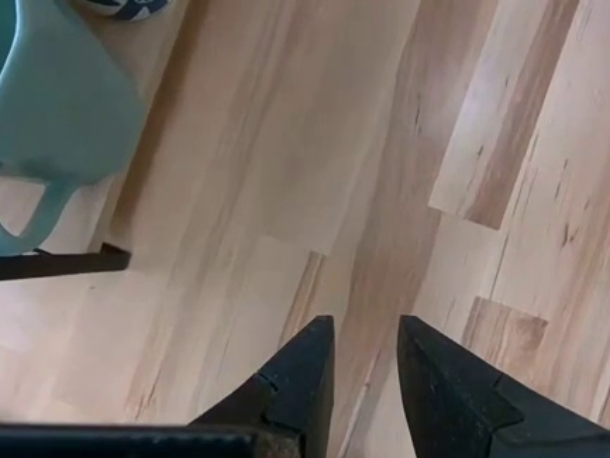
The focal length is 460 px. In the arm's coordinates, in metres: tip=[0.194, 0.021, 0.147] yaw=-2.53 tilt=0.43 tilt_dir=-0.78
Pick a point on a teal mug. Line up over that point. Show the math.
Teal mug: at (9, 100)
Going straight down, the gripper lands at: (370, 311)
Gap right in the picture: about -0.115 m
Gap up in the picture: about 0.072 m
Picture right, in the arm's axes = (cos(yaw), sin(yaw)) = (cos(-2.53), sin(-2.53)) = (-0.819, -0.574)
Picture up, in the arm's axes = (-sin(yaw), cos(yaw)) = (0.574, -0.819)
Move = gap right * picture right + gap up * picture up = -0.115 * (-0.819, -0.574) + 0.072 * (0.574, -0.819) = (0.136, 0.007) m
New position = tip + move = (0.194, 0.021) + (0.136, 0.007) = (0.330, 0.028) m
Distance to move = sqrt(0.136^2 + 0.007^2) = 0.136 m
Already lined up (within 0.02 m)? 0.136 >= 0.02, so no
